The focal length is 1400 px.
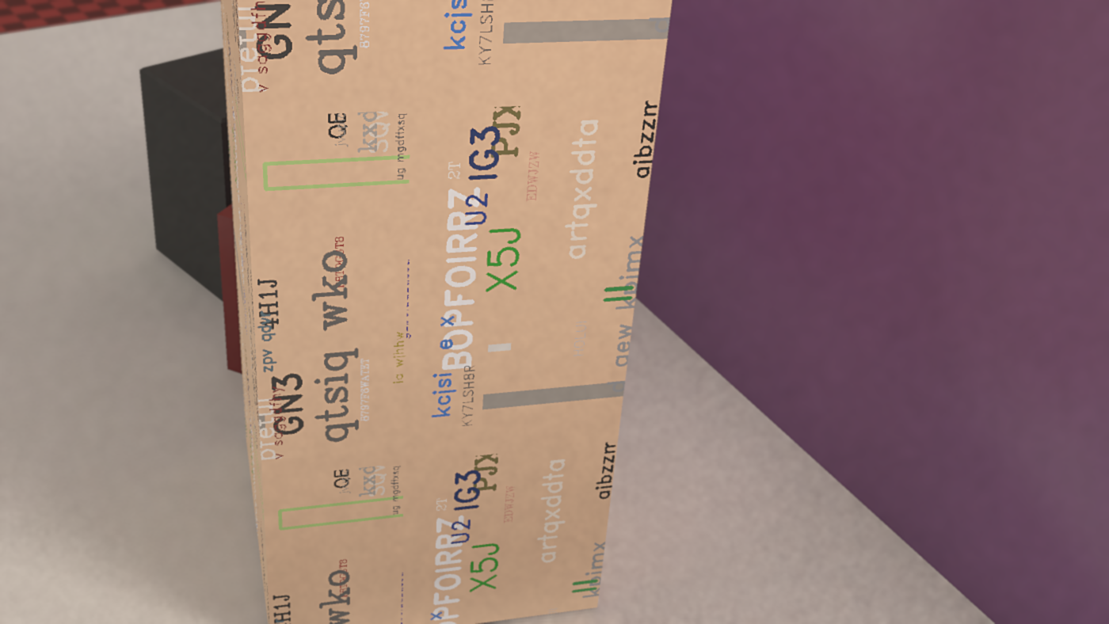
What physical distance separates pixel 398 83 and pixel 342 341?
49mm

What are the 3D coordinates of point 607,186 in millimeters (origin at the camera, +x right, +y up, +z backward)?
(9, 22, -241)

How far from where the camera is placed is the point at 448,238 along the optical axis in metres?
0.239

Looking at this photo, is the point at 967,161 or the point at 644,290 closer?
the point at 967,161

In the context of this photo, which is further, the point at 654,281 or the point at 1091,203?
the point at 654,281

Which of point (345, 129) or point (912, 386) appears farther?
point (912, 386)

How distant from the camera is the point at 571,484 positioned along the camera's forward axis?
0.277 metres

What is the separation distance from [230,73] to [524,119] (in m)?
0.060

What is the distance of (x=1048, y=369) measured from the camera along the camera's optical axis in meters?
0.274

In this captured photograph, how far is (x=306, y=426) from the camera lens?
0.253 m

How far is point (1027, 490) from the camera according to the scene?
286 mm

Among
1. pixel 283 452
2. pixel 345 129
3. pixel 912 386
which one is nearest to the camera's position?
pixel 345 129

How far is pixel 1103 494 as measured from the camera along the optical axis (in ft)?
0.882

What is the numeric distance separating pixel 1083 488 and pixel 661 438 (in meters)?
0.108

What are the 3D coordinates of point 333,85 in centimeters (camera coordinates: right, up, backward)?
(-3.4, 3.5, -21.8)

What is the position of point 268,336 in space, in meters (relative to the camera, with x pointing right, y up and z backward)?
(-0.049, -0.004, -0.240)

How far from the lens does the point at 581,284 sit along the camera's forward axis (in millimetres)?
251

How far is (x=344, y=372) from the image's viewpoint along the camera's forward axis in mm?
248

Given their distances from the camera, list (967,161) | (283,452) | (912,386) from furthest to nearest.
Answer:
(912,386) → (967,161) → (283,452)

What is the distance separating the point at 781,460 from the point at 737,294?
0.146 ft

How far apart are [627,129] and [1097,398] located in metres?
0.106

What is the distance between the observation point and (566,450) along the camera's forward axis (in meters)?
0.271

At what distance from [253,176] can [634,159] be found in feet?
0.209
